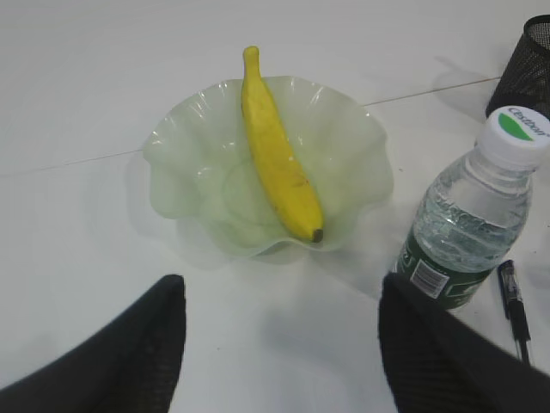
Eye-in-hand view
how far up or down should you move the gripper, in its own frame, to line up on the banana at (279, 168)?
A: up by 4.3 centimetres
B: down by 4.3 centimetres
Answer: B
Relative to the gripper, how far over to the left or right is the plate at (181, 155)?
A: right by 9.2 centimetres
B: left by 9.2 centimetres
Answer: B
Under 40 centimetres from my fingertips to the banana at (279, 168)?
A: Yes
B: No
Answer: A
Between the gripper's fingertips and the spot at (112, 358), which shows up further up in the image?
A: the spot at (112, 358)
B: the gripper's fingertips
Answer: B
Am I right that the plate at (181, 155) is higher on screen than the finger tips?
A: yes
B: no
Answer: A
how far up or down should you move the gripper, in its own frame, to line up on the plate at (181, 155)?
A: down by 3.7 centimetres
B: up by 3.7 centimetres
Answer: A
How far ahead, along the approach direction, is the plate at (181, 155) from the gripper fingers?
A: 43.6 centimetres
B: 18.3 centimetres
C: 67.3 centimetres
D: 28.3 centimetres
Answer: D
